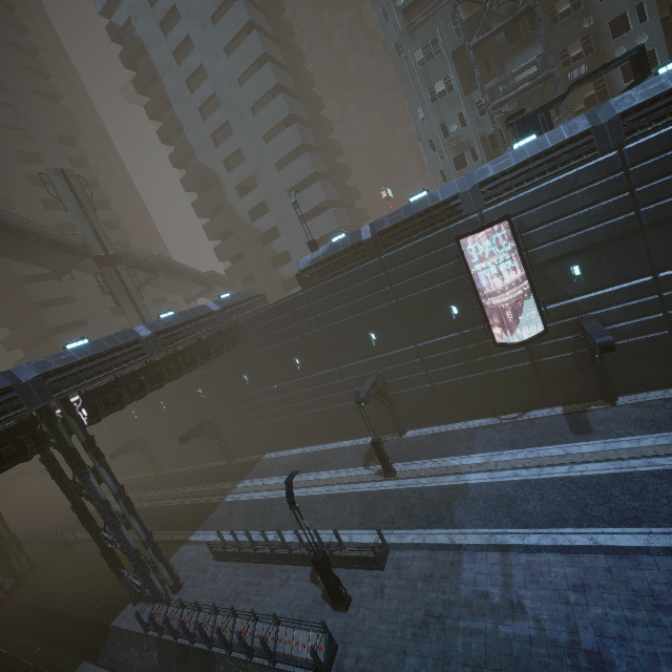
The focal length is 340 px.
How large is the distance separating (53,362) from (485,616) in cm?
2053

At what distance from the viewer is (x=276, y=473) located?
26297mm

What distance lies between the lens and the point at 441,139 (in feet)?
95.6

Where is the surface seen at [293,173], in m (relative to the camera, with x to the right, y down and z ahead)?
(-4.51, -17.20, 35.62)

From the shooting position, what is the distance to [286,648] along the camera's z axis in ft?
40.3

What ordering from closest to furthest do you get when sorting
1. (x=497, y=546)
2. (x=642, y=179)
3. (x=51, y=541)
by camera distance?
1. (x=497, y=546)
2. (x=642, y=179)
3. (x=51, y=541)

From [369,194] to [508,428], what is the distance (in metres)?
53.1

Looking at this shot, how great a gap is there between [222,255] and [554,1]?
3808cm

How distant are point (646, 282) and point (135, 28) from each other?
5309 cm

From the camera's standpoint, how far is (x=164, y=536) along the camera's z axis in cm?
2447

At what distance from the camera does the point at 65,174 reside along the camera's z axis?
2945 cm

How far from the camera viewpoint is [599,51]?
78.7 ft

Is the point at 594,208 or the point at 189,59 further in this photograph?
the point at 189,59

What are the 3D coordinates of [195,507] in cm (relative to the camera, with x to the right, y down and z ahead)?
(-1108, 1357, 2656)

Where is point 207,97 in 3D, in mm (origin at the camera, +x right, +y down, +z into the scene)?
(-14021, -26038, 36625)

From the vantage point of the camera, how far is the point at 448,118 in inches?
1132

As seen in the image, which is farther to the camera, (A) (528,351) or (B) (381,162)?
(B) (381,162)

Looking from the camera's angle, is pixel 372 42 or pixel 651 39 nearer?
pixel 651 39

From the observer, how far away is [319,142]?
3803cm

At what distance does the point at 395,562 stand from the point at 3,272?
47356 mm

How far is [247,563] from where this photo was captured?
59.2ft

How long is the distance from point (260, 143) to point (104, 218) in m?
27.0

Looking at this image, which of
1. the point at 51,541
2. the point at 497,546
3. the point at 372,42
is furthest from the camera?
the point at 372,42
